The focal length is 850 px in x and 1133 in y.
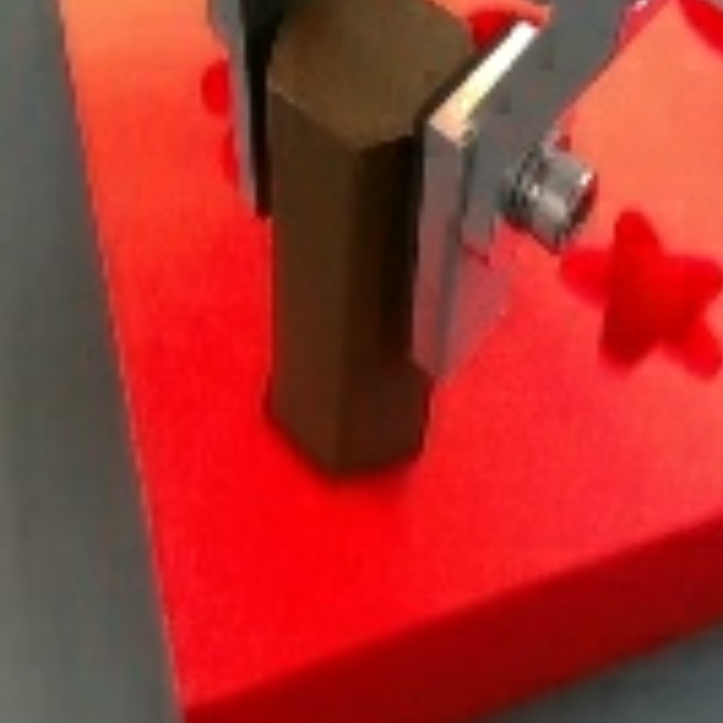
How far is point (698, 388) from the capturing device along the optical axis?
180mm

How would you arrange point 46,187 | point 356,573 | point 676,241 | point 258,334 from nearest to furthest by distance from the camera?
point 356,573, point 258,334, point 676,241, point 46,187

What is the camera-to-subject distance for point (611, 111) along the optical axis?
0.730ft

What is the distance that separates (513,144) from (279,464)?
0.07 metres

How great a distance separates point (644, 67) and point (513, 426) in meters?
0.10

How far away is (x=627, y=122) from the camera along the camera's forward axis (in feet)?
0.73

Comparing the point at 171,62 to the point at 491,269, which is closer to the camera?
the point at 491,269

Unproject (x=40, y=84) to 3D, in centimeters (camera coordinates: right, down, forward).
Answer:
(-11.0, -7.1, 28.8)

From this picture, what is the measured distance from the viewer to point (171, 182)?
7.76 inches

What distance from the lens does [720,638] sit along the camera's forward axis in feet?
0.68

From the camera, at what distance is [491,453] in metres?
0.17

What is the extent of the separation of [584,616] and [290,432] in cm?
6.6

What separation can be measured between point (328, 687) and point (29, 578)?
9.0cm

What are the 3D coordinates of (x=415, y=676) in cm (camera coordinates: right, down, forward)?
(1.0, 4.5, 15.8)

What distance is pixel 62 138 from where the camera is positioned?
27.6 cm

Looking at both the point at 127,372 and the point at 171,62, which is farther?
the point at 171,62

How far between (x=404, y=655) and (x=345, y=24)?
0.266 feet

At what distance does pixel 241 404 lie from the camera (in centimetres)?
16.7

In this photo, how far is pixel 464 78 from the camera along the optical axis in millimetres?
123

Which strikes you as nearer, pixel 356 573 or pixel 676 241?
pixel 356 573

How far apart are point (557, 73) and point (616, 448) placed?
3.17 inches

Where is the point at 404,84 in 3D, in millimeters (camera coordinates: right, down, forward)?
(6, -30, 123)

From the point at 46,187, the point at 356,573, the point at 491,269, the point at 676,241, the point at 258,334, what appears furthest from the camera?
the point at 46,187
